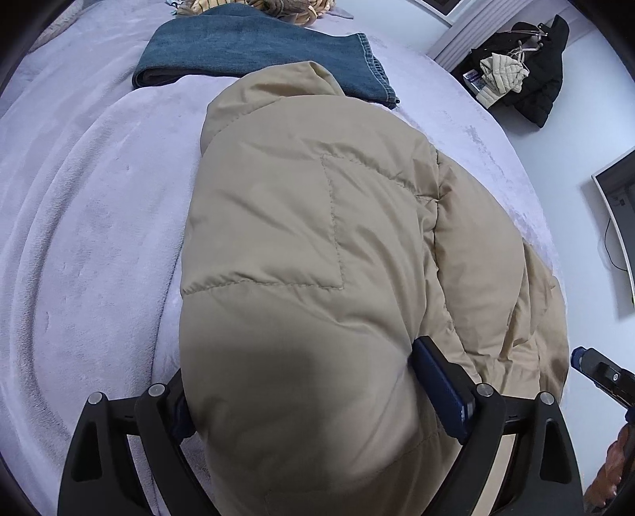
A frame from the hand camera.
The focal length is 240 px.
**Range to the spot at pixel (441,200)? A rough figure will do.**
roughly 11 centimeters

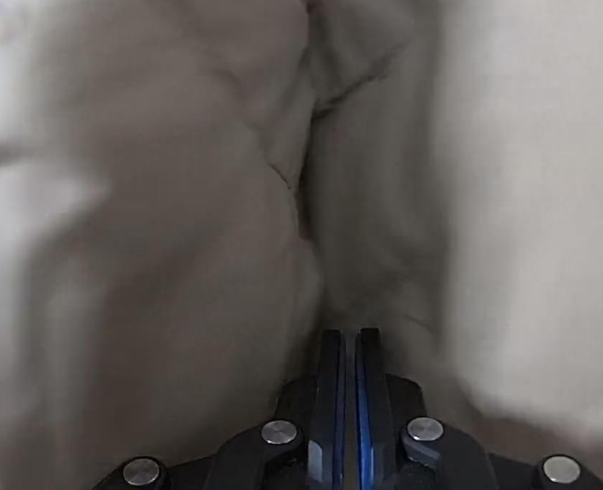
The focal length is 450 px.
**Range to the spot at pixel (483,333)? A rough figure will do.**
roughly 10 centimeters

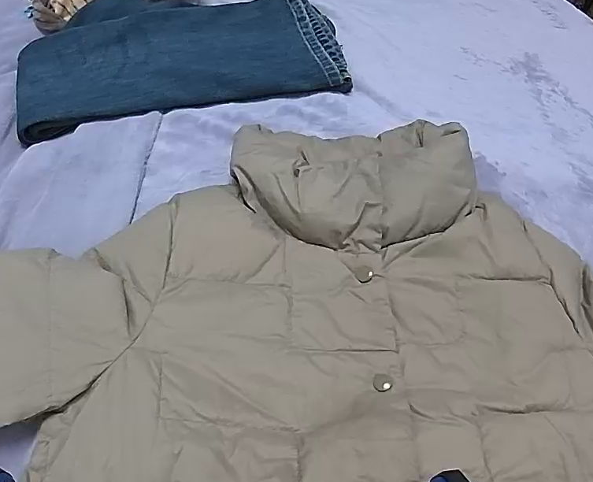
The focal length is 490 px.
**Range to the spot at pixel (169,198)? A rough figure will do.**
roughly 50 centimeters

